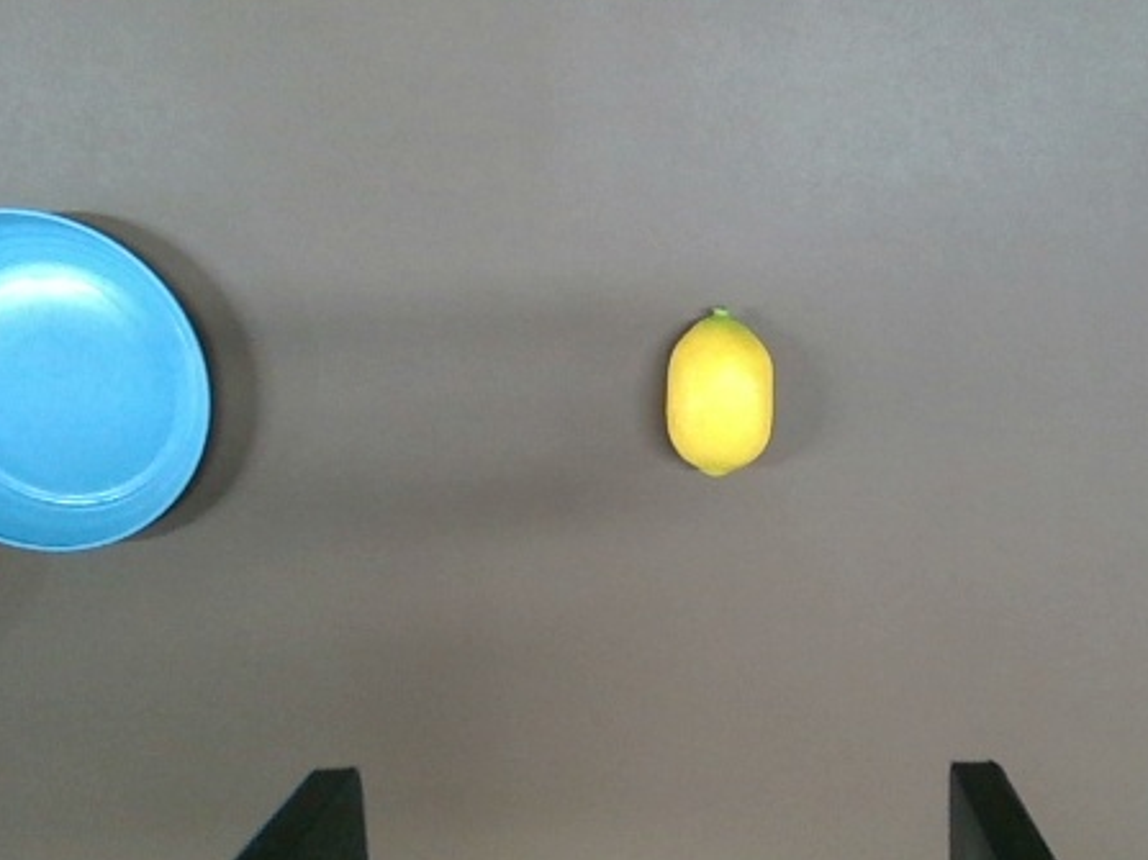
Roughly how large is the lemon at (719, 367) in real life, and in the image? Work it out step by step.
Actual size ≈ 9.0 cm
Edges: (719, 309), (719, 473)
Size in the image = 473 − 309 = 164 px
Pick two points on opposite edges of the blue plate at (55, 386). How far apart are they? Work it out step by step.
Actual size ≈ 19.5 cm
Edges: (53, 216), (53, 550)
Size in the image = 550 − 216 = 334 px
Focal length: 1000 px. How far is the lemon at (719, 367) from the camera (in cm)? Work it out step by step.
Distance = focal length × actual size / size in the image = 1000 × 9.0 / 164 = 54.9 cm
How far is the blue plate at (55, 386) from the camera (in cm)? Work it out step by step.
Distance = focal length × actual size / size in the image = 1000 × 19.5 / 334 = 58.4 cm
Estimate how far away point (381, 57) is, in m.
0.547
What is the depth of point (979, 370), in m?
0.583
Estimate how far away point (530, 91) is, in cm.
55.1
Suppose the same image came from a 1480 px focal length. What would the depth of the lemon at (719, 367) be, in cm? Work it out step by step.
Distance = focal length × actual size / size in the image = 1480 × 9.0 / 164 = 81.2 cm
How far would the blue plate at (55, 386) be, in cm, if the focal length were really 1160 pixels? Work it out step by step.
Distance = focal length × actual size / size in the image = 1160 × 19.5 / 334 = 67.7 cm
